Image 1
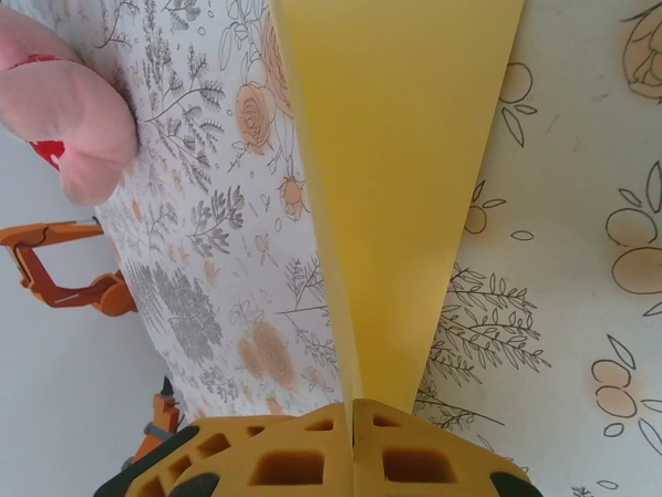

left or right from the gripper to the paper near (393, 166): Right.
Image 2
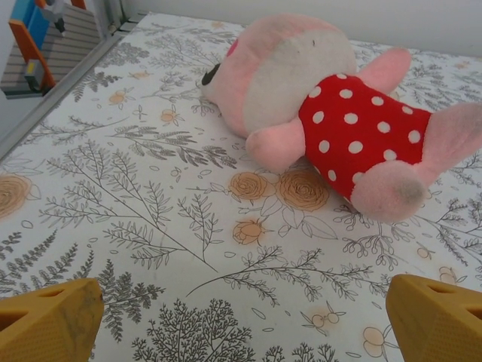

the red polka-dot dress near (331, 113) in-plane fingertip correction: Right: 57mm, up: 29mm.
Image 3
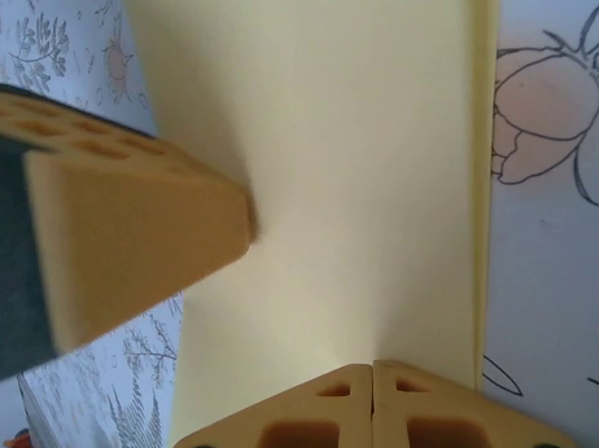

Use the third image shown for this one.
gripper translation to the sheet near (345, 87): Left: 5mm, up: 52mm, forward: 15mm.
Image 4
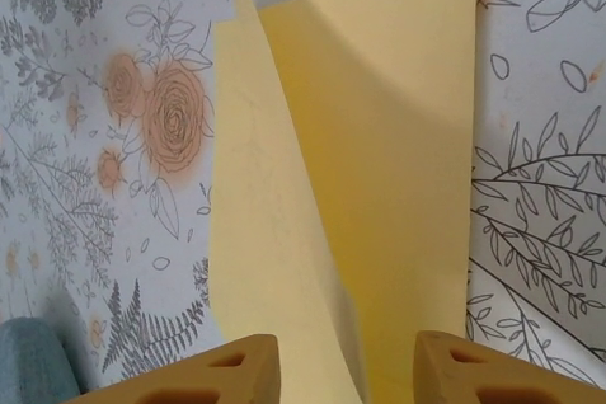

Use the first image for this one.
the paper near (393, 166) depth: 130mm.
